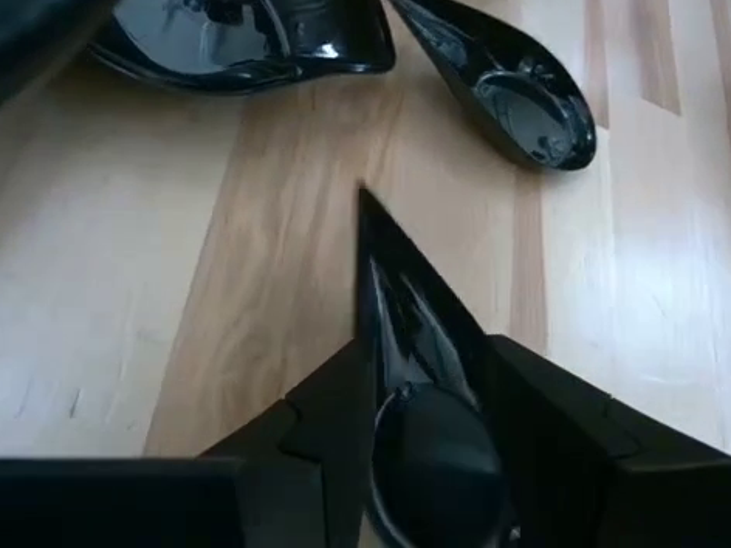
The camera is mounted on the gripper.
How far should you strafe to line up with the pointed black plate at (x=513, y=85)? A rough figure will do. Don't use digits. Three centimetres right
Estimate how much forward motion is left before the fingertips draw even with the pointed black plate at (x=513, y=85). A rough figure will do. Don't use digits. Seven centimetres
